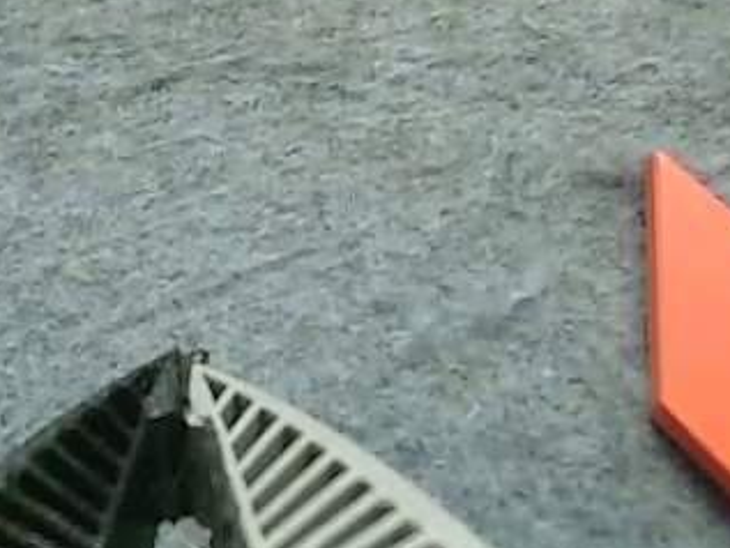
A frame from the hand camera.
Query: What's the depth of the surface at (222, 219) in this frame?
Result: 19.9 cm
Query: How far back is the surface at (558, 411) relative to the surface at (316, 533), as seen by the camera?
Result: 9.4 cm
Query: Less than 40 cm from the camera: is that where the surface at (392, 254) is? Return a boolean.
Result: True
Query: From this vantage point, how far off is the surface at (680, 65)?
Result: 21.2 cm
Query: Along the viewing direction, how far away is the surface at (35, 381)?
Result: 18.7 cm
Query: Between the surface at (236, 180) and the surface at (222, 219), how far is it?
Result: 0.9 cm
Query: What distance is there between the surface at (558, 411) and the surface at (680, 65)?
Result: 7.5 cm
